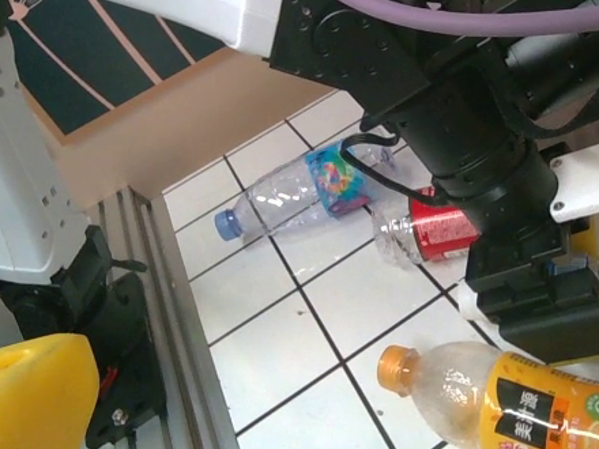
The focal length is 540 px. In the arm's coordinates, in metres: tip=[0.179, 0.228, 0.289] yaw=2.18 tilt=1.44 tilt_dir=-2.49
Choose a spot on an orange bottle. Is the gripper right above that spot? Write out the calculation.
Orange bottle: at (550, 422)
Going straight down, the gripper lands: below the image
Error right in the image ≈ 0.034 m
Error up in the image ≈ 0.099 m
Image right, in the arm's axes = (cos(yaw), sin(yaw)) = (cos(2.18), sin(2.18)) = (-0.572, 0.820)
Image up, in the arm's axes = (-sin(yaw), cos(yaw)) = (-0.820, -0.572)
Move = error right × image right + error up × image up = 0.034 × (-0.572, 0.820) + 0.099 × (-0.820, -0.572) = (-0.101, -0.029) m
New position = tip + move = (0.179, 0.228) + (-0.101, -0.029) = (0.078, 0.199) m
Length of the move = √((-0.101)² + (-0.029)²) = 0.105 m
Lined up (within 0.02 m)? 0.105 ≥ 0.02, so no
